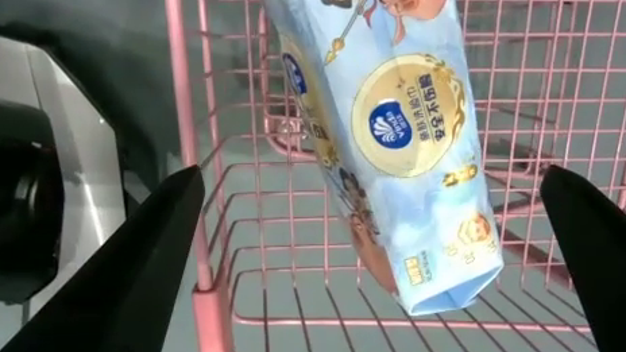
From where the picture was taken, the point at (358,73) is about 21.4 cm away.
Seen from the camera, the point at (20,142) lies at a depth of 71.0 cm.
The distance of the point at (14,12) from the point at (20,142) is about 29.1 cm.
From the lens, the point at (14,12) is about 84.0 cm away.
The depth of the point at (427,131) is 21.9 cm.
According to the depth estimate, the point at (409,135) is 22.0 cm from the camera.
